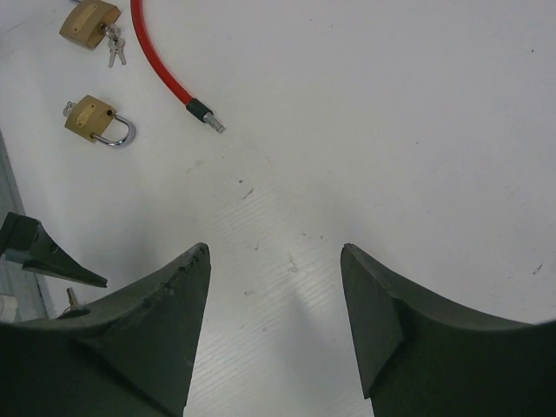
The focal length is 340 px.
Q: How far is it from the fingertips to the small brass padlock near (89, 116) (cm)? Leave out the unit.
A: 34.3
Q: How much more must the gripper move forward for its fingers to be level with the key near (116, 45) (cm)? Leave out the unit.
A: 35.3
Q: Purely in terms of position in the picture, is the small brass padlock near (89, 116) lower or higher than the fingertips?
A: higher
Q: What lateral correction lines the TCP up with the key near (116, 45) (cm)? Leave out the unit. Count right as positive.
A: -20.7
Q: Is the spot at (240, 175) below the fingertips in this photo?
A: no
